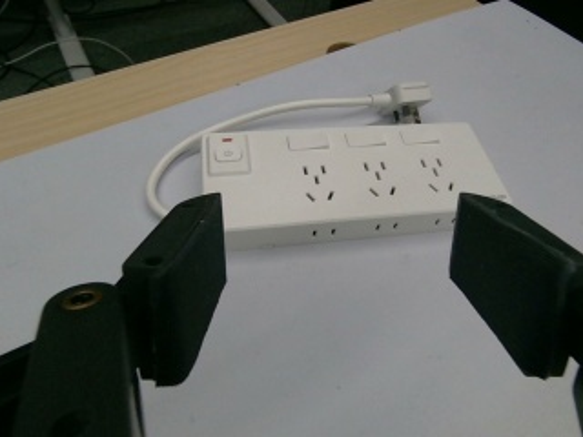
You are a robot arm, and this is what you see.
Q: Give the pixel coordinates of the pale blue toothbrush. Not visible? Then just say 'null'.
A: null
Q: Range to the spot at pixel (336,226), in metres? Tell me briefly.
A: It's about 0.259 meters away.
